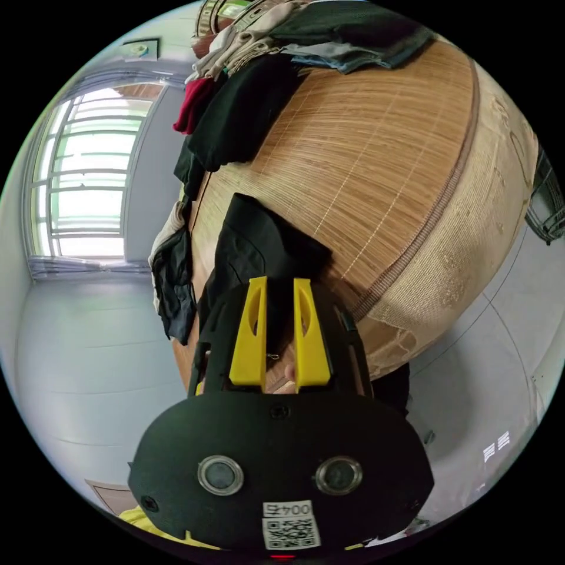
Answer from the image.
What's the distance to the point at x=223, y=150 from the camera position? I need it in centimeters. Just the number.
28.8
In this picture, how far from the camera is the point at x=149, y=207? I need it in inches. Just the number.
56.4
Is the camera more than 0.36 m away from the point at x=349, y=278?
No.
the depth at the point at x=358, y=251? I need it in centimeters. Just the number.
16.9
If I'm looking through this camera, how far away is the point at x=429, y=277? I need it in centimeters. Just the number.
11.7
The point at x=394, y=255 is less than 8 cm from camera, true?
No.
